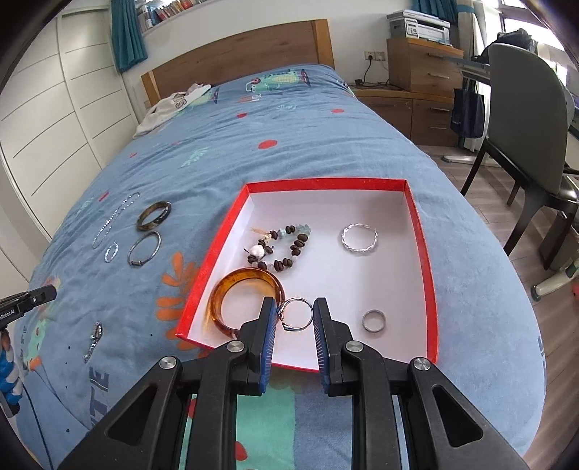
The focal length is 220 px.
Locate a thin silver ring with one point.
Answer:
(296,313)

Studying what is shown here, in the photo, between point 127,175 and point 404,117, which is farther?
point 404,117

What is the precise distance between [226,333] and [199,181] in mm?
312

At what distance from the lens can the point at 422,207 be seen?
252mm

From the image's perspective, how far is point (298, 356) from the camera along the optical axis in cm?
17.0

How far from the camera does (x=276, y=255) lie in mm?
242

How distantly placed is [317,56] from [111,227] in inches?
66.53

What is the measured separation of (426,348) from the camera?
131 mm

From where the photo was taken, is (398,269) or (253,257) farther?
(253,257)

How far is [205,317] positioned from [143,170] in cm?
58.7

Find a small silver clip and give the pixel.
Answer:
[93, 340]

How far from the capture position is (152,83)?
1.213 metres

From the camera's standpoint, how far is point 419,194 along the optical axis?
0.880ft

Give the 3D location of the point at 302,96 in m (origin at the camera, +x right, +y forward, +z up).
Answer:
(0.034, 0.795, 0.638)

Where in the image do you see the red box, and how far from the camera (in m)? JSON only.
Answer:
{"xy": [325, 182], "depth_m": 0.257}

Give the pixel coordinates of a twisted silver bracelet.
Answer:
[359,237]

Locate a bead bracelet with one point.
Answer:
[278,249]

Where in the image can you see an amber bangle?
[246,300]

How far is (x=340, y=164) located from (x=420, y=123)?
1.459 metres

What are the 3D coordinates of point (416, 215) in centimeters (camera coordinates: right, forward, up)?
(11.8, 19.3, 3.0)

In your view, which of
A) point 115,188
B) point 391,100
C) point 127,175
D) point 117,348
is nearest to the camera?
point 117,348

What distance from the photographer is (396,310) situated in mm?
176

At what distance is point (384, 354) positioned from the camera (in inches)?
6.10
